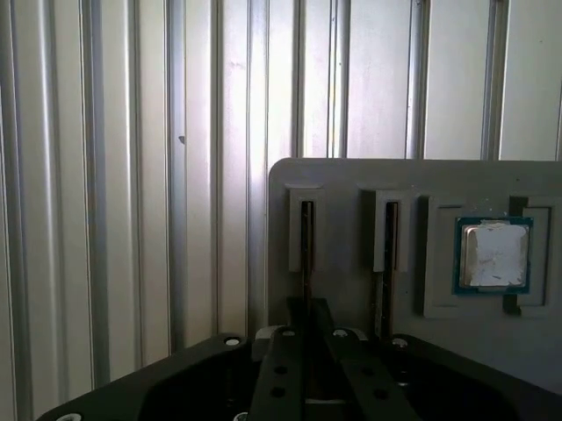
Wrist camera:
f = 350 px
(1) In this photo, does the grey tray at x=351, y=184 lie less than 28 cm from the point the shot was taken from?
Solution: Yes
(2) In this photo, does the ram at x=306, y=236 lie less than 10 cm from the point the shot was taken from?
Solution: No
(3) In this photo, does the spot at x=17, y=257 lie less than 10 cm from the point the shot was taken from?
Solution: No
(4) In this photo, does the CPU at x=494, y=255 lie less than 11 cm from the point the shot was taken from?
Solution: No
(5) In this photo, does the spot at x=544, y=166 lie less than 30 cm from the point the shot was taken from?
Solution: Yes
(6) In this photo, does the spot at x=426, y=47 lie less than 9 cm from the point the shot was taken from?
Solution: No
